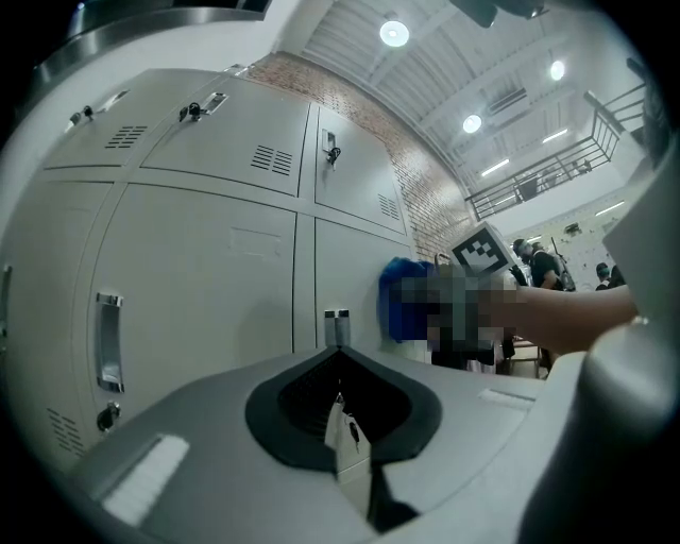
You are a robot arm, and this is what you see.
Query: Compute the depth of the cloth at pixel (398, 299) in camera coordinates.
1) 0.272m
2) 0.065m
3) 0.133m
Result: 1)
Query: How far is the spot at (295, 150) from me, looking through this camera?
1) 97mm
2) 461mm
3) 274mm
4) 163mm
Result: 3)
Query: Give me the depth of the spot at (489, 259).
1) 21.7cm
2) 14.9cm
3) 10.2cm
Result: 2)
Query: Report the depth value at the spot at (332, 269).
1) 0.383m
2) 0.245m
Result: 2)
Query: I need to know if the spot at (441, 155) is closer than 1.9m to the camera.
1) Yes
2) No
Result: 2)
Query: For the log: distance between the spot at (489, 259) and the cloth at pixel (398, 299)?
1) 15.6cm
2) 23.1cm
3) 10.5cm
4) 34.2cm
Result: 1)
